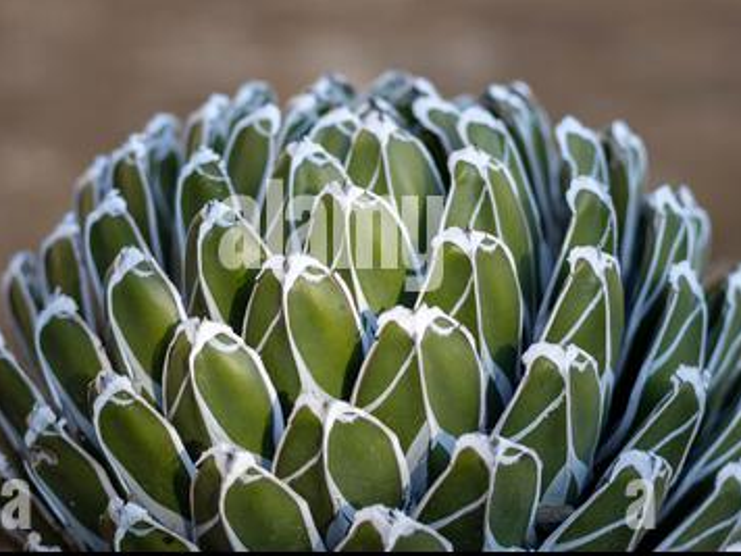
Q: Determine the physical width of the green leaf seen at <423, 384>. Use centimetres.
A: 3.8 cm
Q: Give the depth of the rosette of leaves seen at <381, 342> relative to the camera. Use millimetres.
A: 565 mm
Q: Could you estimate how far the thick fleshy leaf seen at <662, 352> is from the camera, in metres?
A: 0.617 m
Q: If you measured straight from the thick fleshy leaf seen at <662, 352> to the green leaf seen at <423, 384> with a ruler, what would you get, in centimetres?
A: 9.3 cm
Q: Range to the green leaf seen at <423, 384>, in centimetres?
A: 56.6 cm
